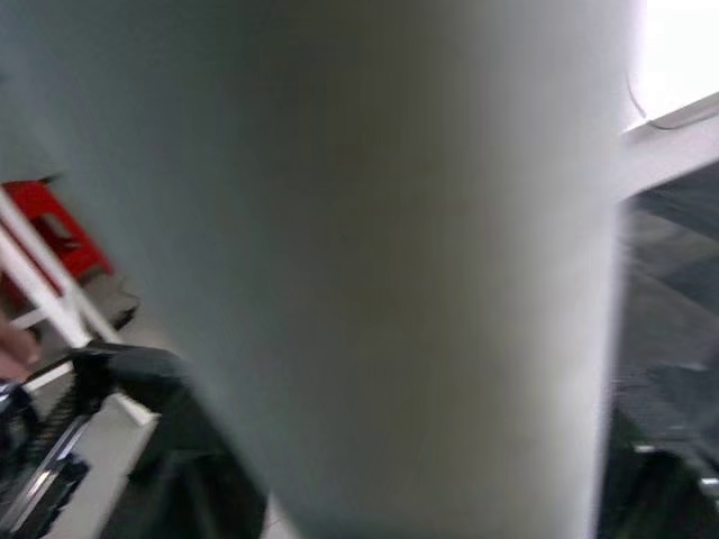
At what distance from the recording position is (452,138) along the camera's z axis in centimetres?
4.1

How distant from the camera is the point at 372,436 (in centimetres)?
5.4

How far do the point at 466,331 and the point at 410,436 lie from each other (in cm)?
1.5

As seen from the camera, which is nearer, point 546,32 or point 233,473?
point 546,32

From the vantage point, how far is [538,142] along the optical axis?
0.042 metres

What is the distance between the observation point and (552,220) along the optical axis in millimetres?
45

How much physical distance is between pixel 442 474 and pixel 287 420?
0.79 inches

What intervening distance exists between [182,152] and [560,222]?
0.124 ft

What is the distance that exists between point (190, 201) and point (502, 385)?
0.125 feet

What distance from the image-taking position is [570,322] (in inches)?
2.00

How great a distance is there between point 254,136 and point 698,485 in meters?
0.067

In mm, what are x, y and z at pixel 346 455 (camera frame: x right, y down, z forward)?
(-2, 23, 57)

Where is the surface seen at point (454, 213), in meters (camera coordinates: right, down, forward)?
(0.009, -0.005, 0.043)

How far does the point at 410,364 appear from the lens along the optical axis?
4.9 centimetres

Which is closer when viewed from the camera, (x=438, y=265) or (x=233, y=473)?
(x=438, y=265)

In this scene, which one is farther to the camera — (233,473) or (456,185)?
(233,473)

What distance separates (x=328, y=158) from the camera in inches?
1.61

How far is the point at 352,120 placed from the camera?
40 mm

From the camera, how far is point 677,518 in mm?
60

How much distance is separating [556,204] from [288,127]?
2.6cm

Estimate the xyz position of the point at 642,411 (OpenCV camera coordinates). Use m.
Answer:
(0.041, 0.022, 0.068)
